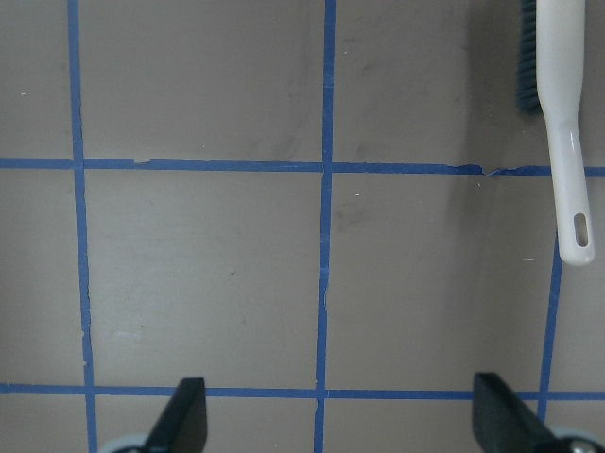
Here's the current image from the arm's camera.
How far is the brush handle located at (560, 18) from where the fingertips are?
0.365 m
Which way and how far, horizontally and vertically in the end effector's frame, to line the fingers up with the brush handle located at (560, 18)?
0.200 m right, 0.212 m up
